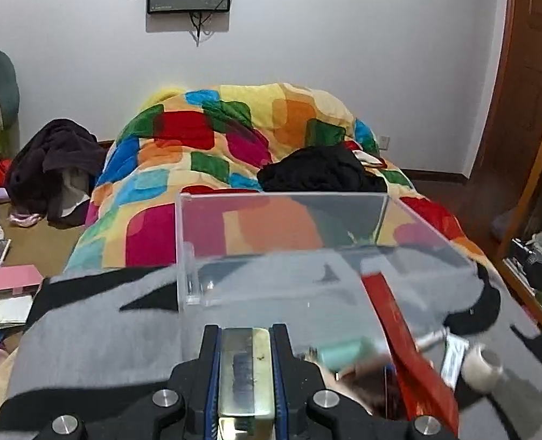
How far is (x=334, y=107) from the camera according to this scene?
1010 mm

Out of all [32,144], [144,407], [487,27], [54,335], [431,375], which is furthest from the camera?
[487,27]

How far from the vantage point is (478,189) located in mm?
2184

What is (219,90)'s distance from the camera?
92.8cm

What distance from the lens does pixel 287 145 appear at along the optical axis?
945 millimetres

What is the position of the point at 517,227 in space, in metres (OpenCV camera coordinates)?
(1.162, 0.003, 1.242)

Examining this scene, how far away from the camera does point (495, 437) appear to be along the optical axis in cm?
17.1

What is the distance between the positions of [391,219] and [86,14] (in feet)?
5.561

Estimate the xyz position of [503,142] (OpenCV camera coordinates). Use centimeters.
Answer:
(163.8, -58.4, 186.8)

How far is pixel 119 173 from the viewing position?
2.407 feet

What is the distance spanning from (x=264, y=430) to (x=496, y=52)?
2678 mm

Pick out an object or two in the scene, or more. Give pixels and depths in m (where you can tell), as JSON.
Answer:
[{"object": "clear box", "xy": [301, 238]}, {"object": "bed", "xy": [118, 292], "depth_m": 0.287}]

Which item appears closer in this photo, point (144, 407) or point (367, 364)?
point (144, 407)

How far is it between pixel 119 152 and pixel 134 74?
0.975 m

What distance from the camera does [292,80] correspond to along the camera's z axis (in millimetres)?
1722

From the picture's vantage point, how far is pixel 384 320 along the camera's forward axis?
0.604 feet

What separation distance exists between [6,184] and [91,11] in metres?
1.070

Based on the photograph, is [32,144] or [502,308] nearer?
[502,308]
